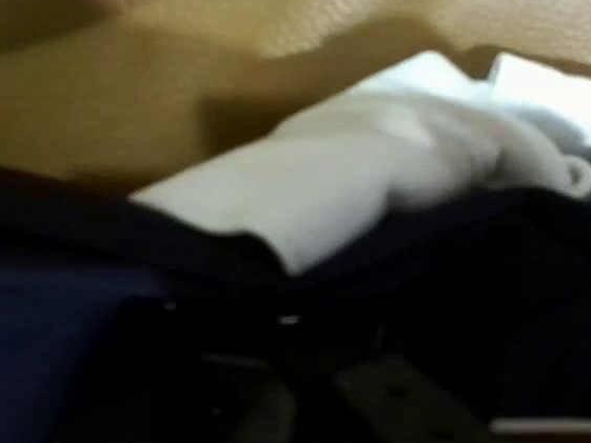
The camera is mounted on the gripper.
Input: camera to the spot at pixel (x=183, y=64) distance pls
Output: Close to 15.0 centimeters.
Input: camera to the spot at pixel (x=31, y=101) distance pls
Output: Close to 15.2 centimeters.
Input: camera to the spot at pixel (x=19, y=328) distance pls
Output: Close to 11.3 centimeters.
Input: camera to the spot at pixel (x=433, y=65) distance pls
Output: Close to 15.2 centimeters.
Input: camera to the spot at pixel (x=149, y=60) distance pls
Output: Close to 14.9 centimeters.
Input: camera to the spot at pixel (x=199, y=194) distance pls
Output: Close to 12.3 centimeters.
